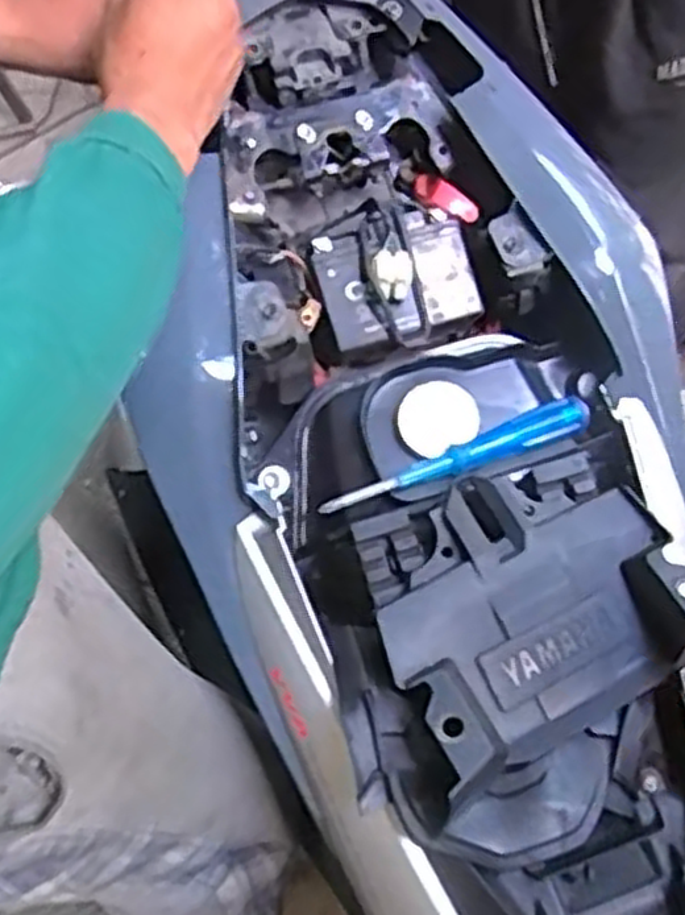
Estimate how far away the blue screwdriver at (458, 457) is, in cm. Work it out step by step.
Edge pixels: (318, 508), (589, 411)
Physical span across the line of sight ~ 19.5 cm
Apparent span = sqrt((589 - 318)**2 + (508 - 411)**2) = 288 px
Focal length ~ 920 px
Distance = focal length * physical span / apparent span = 920 * 19.5 / 288 = 62.3 cm
